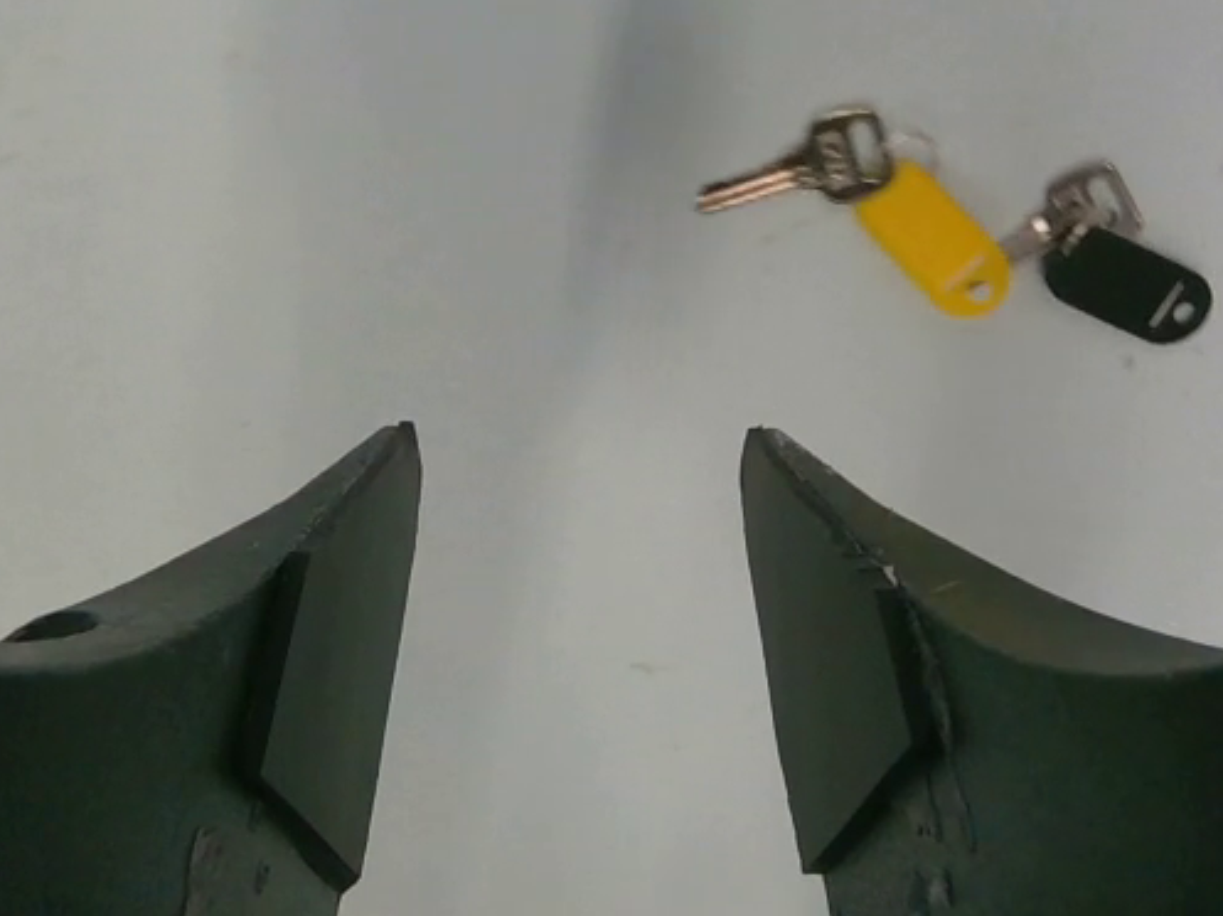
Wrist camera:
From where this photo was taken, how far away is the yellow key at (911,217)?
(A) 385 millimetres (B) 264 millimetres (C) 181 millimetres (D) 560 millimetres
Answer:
(B)
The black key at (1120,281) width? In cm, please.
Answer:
2.2 centimetres
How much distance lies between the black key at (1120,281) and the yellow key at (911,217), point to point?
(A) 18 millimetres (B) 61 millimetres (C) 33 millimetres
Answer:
(B)
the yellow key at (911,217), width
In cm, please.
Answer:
2.3 centimetres
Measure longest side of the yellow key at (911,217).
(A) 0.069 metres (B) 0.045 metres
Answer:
(B)
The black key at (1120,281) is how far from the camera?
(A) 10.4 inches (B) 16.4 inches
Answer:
(A)
